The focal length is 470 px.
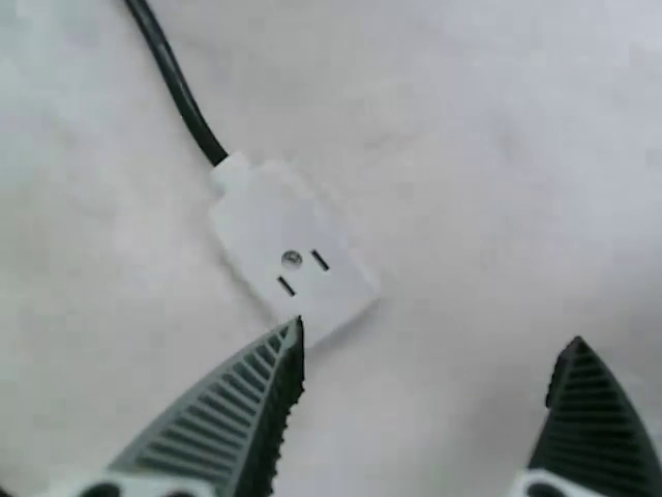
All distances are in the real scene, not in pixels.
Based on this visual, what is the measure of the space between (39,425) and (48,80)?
0.127 m

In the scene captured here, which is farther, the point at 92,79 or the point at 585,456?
the point at 92,79

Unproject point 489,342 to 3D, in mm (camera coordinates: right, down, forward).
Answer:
(53, 31, 159)

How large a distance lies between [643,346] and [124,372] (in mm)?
181

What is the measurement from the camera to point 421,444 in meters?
0.169

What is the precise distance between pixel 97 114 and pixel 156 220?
3.9 cm

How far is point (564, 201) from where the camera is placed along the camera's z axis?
14.8 cm

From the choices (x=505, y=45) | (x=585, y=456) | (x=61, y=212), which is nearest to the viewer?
(x=585, y=456)

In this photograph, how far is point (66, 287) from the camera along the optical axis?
16.8 centimetres

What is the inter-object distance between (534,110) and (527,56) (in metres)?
0.016

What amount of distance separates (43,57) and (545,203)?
0.169 meters

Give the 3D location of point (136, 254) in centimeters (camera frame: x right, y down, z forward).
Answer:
(-6.9, 0.1, 16.3)

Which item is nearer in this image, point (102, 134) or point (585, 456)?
point (585, 456)

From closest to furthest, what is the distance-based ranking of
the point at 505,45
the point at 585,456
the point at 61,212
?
1. the point at 585,456
2. the point at 505,45
3. the point at 61,212

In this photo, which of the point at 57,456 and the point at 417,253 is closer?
the point at 417,253

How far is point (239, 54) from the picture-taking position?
148mm

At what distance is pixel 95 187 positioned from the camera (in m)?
0.160

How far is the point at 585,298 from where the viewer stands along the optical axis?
6.03 inches

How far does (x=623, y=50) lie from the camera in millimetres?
138

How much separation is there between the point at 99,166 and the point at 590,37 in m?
0.160

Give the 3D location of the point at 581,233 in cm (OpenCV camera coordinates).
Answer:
(7.9, -0.5, 14.9)

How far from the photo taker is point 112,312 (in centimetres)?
16.8

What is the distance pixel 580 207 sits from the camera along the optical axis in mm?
148
